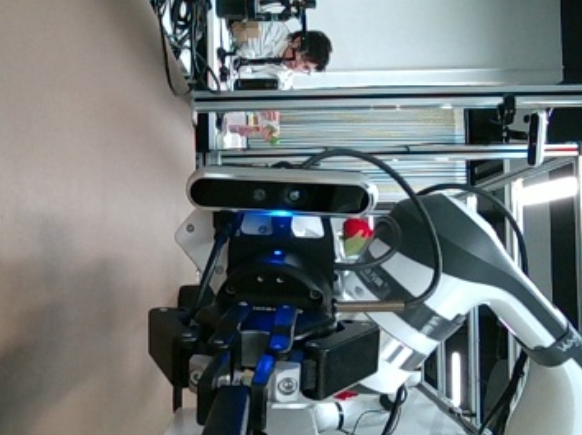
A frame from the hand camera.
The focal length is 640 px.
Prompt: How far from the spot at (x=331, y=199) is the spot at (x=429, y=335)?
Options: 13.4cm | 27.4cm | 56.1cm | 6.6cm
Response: 27.4cm

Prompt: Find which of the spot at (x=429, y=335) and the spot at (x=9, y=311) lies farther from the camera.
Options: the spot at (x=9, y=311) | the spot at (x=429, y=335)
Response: the spot at (x=429, y=335)

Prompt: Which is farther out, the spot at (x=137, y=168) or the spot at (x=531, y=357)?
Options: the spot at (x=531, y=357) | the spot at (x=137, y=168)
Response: the spot at (x=137, y=168)

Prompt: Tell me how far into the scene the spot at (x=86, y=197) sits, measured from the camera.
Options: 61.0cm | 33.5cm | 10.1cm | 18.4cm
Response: 61.0cm

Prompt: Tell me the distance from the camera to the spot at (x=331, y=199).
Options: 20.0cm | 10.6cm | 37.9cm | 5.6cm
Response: 37.9cm

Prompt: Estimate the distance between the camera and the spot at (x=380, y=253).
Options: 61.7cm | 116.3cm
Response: 61.7cm

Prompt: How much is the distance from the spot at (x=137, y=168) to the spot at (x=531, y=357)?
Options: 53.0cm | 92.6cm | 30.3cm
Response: 53.0cm

